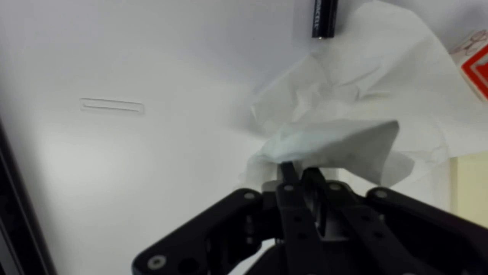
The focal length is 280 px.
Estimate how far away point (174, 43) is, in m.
0.207
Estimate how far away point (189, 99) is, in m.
0.220
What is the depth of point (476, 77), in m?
0.151
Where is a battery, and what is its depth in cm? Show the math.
Location: (324, 19)
Endpoints: (313, 18), (336, 20)
Span in the image = sqrt((336 - 313)^2 + (20 - 18)^2) = 23 px
Real span ≈ 1.4 cm
Depth = focal length * real span / span in the image = 280 * 1.4 / 23 = 17.0 cm
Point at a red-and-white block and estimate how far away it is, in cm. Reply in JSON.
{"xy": [476, 64], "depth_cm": 15.0}
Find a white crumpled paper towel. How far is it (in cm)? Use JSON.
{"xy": [327, 143], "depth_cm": 14.2}
